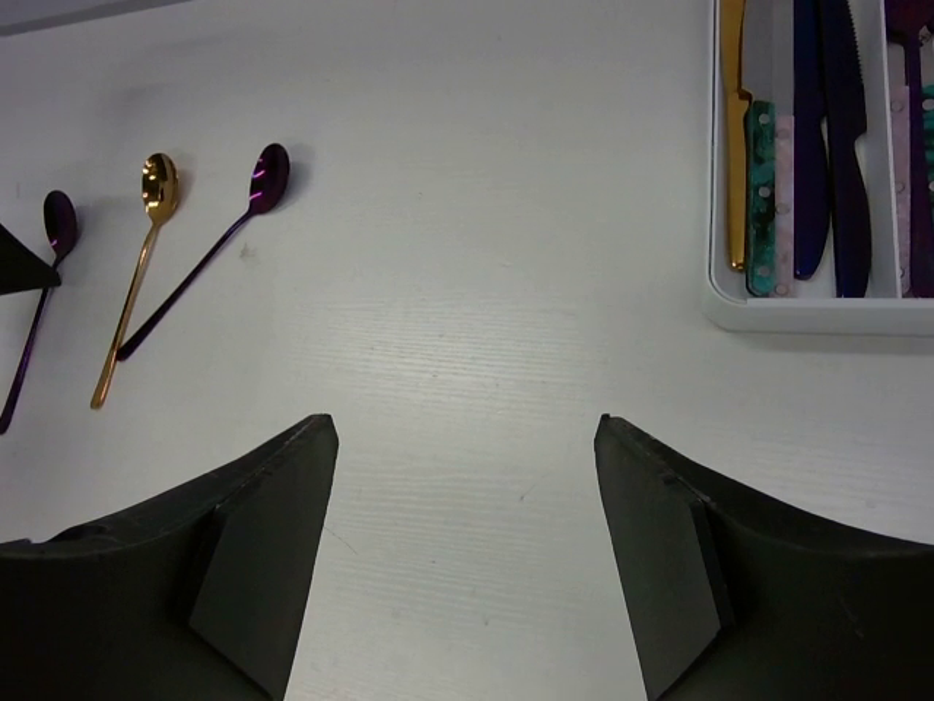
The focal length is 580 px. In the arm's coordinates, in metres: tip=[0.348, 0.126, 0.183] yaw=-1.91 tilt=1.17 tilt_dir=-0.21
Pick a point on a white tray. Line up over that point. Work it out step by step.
White tray: pixel (817, 314)
Going straight down, the gripper lands at: (566, 477)
Offset right in the image ~ 0.126 m
Offset up in the image ~ 0.069 m
Image right, in the arm's axes = (cos(yaw), sin(yaw)) = (cos(-1.91), sin(-1.91)) = (-0.333, -0.943)
Image up, in the arm's axes = (-sin(yaw), cos(yaw)) = (0.943, -0.333)
Move = offset right * image right + offset up * image up = 0.126 * (-0.333, -0.943) + 0.069 * (0.943, -0.333) = (0.023, -0.142) m
New position = tip + move = (0.348, 0.126) + (0.023, -0.142) = (0.371, -0.016) m
Distance to move = sqrt(0.023**2 + (-0.142)**2) = 0.144 m
Lined up already (within 0.02 m)? 0.144 >= 0.02, so no
